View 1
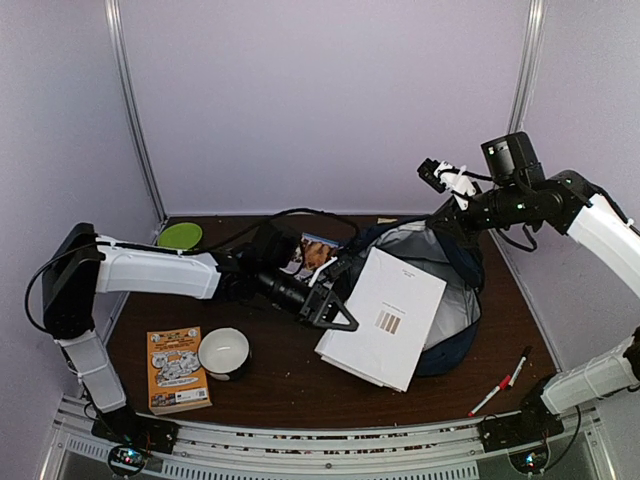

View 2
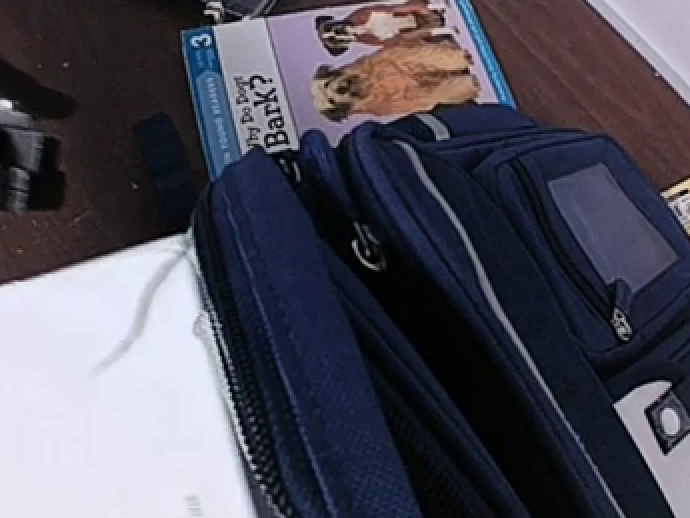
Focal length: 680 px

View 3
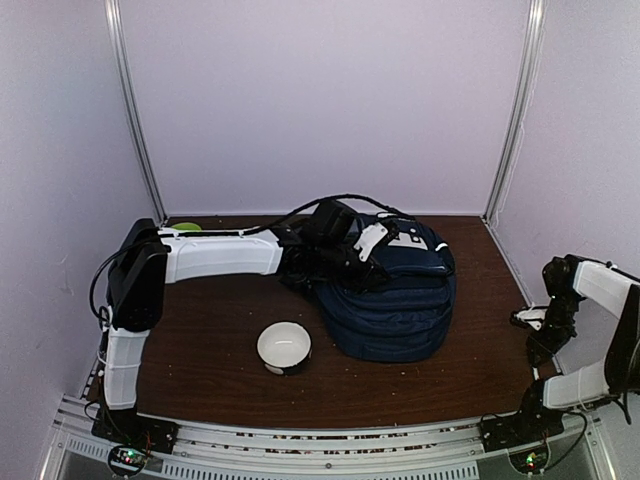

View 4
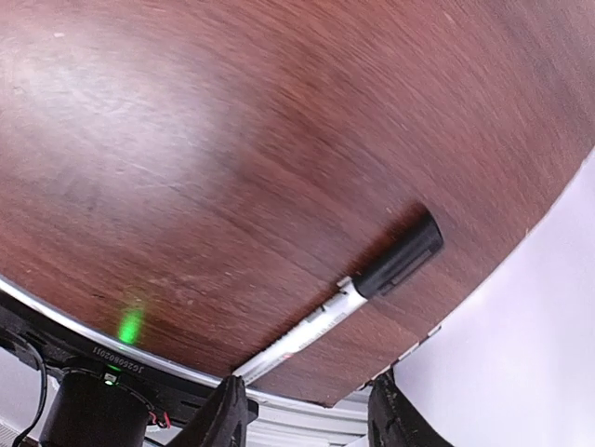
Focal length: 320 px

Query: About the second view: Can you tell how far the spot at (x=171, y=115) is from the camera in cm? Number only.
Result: 46.1
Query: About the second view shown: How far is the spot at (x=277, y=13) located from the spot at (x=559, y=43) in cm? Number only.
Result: 23.4
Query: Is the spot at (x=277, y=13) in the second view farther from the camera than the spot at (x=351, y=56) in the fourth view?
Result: yes
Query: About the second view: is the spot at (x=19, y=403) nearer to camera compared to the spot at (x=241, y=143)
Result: yes
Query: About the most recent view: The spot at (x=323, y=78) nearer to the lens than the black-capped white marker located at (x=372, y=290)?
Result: yes
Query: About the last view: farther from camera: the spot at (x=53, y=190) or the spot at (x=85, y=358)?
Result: spot at (x=85, y=358)
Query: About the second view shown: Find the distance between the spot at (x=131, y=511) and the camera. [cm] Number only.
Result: 17.4
